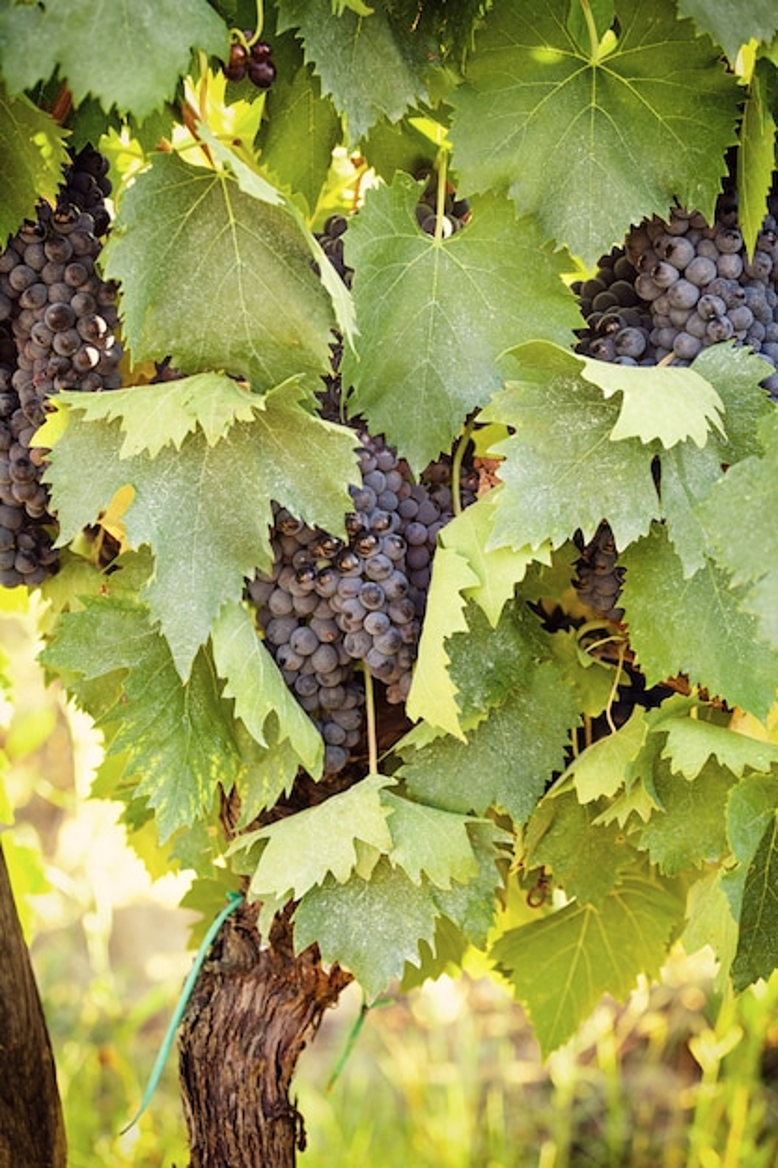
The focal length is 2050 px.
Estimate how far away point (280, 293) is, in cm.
102.5
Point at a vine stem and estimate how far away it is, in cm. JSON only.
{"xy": [370, 721], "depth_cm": 110.2}
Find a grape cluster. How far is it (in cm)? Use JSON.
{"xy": [353, 592], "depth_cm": 105.6}
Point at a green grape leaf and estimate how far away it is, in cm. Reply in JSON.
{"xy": [204, 502], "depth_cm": 102.6}
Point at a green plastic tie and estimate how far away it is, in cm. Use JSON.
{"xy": [181, 1006], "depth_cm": 124.4}
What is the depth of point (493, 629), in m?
1.077
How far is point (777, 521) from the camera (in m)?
0.963
